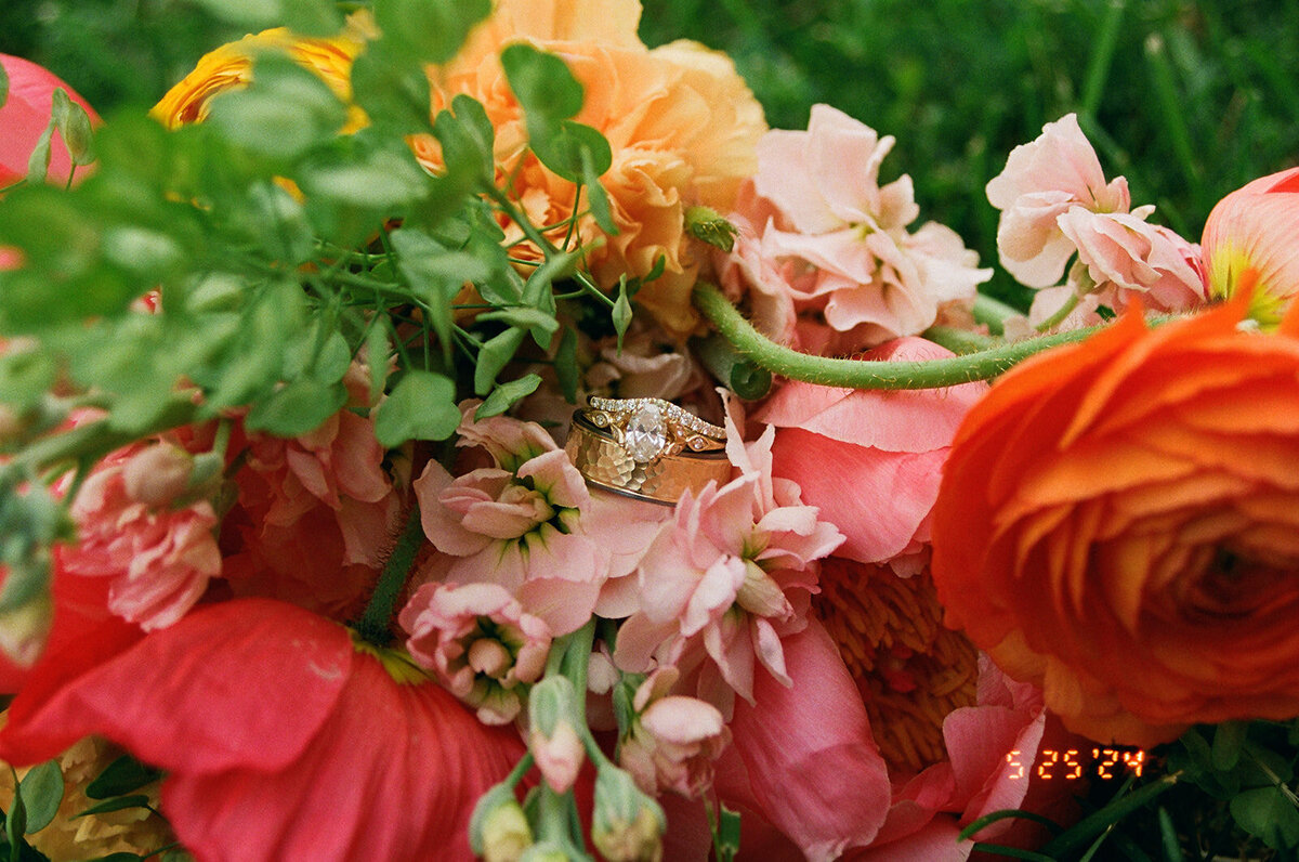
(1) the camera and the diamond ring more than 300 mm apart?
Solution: no
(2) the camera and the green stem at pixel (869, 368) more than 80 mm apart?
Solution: yes
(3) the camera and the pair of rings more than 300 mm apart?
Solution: no
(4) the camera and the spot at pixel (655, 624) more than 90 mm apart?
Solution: yes
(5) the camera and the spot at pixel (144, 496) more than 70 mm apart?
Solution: yes
